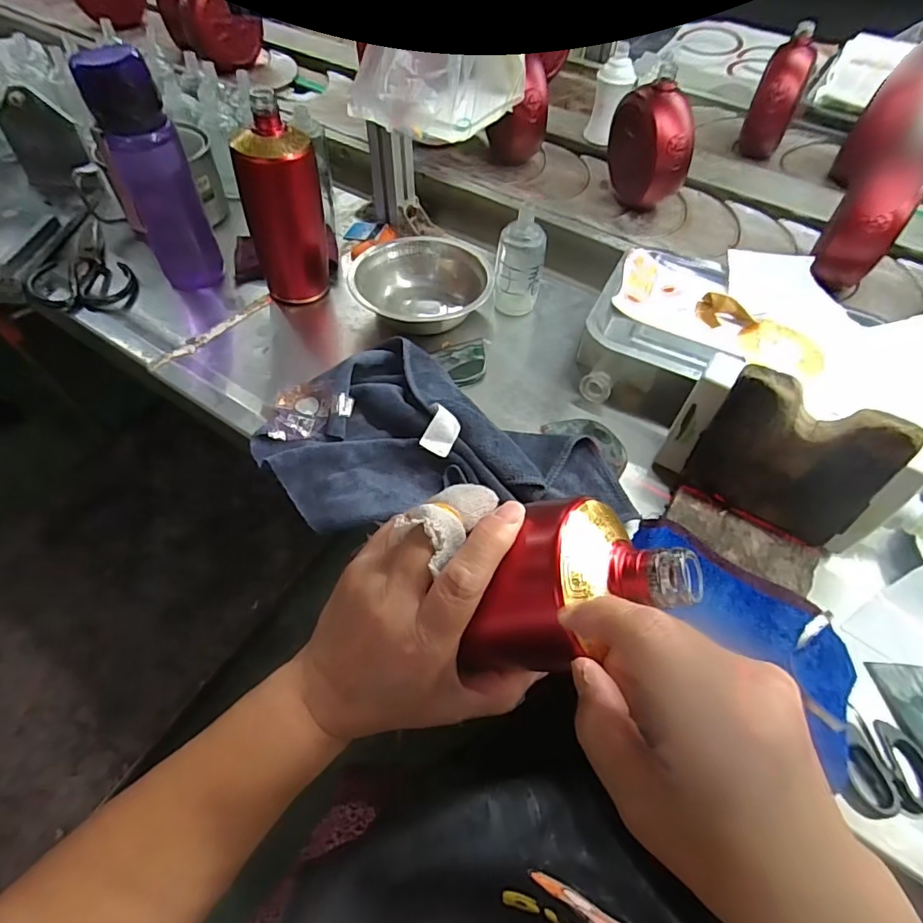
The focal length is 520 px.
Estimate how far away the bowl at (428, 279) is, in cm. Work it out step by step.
Endpoints: (347, 285), (492, 285)
Real size ≈ 17.7 cm
Apparent size = 492 - 347 = 145 px
Distance = focal length × real size / apparent size = 520 × 17.7 / 145 = 63.5 cm
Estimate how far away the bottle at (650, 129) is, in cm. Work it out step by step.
Endpoints: (661, 66), (661, 202)
Real size ≈ 18.4 cm
Apparent size = 202 - 66 = 136 px
Distance = focal length × real size / apparent size = 520 × 18.4 / 136 = 70.4 cm
